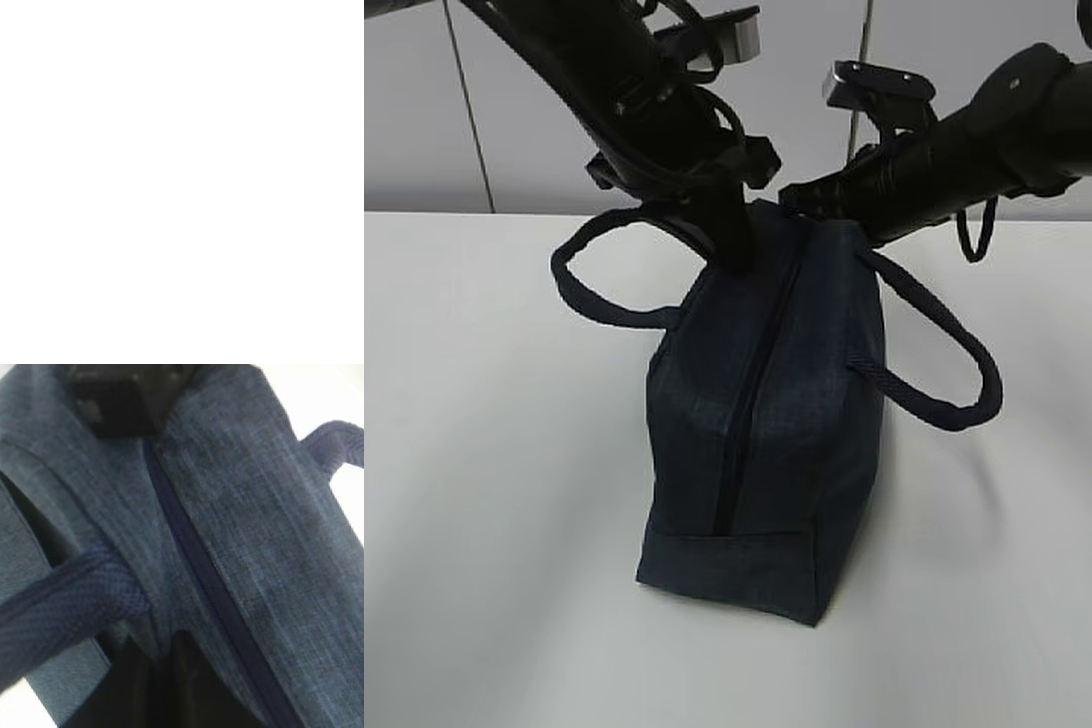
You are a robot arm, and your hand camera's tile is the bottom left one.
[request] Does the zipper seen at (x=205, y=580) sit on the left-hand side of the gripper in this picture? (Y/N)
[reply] N
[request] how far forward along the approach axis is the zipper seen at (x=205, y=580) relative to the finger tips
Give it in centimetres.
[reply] 1.1 cm
